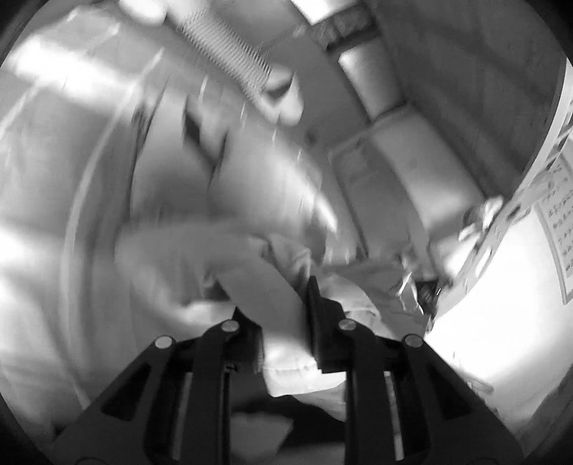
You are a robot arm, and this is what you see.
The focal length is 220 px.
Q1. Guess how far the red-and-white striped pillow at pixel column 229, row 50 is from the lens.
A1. 0.76 m

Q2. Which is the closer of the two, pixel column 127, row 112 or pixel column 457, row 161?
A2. pixel column 127, row 112

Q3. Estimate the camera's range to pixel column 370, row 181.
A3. 1.63 m

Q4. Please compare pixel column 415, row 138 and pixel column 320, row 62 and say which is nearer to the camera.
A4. pixel column 320, row 62

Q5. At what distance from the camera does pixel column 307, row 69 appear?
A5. 1.21 m

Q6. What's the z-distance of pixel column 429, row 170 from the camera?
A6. 1.36 m

